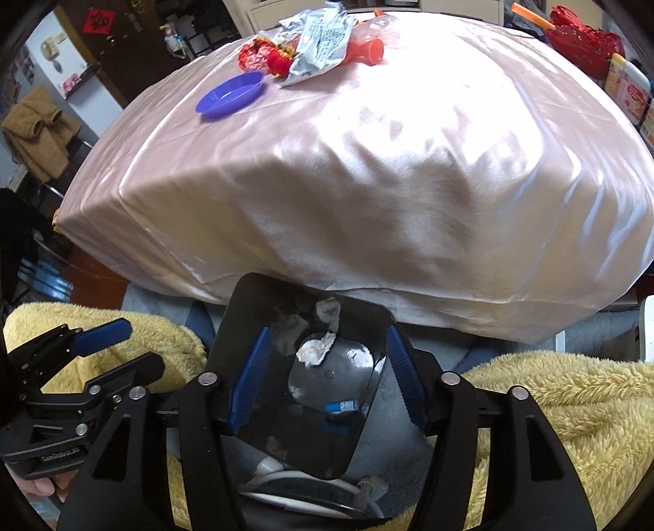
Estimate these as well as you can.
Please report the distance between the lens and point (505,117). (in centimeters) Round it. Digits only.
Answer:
11
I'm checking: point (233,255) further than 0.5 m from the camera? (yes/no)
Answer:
no
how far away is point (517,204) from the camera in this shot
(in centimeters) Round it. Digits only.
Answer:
12
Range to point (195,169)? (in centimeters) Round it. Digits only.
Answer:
16
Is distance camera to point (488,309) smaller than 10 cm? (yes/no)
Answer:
no
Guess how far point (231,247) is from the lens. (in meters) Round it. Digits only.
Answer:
0.25
